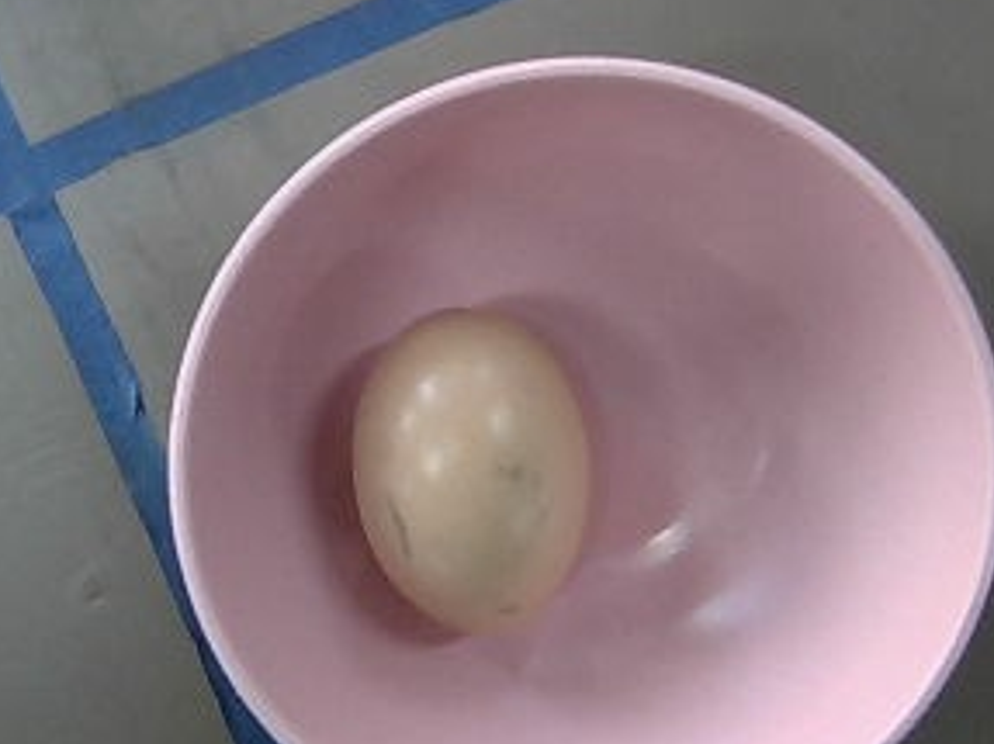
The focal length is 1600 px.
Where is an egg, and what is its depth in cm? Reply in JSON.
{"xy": [472, 451], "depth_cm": 27.8}
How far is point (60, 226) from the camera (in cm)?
31.9
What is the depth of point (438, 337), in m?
0.288
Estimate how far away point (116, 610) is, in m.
0.328
